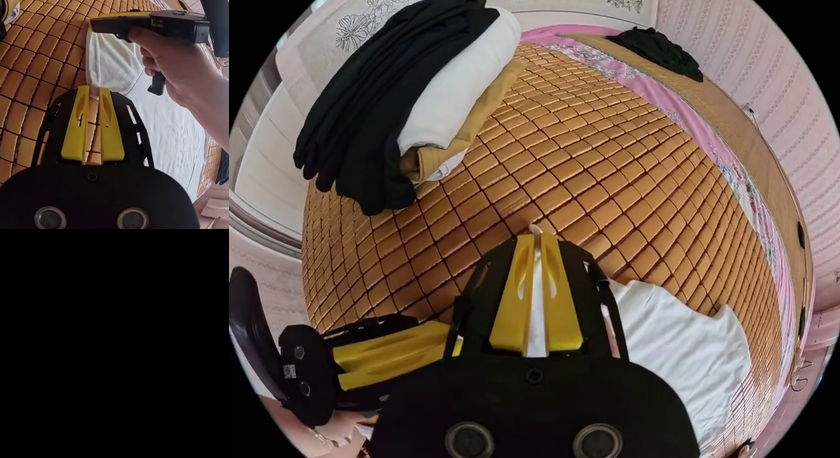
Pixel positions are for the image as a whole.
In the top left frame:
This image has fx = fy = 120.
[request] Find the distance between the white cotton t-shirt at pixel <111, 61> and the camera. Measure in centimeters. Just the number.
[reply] 18.9
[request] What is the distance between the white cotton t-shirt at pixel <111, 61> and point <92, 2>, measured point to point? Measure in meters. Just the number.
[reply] 0.166
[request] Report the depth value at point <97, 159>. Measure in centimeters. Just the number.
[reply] 16.8
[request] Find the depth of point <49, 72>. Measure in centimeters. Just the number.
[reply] 13.8
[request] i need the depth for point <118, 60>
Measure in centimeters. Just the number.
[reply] 19.5
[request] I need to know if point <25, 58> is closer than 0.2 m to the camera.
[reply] Yep
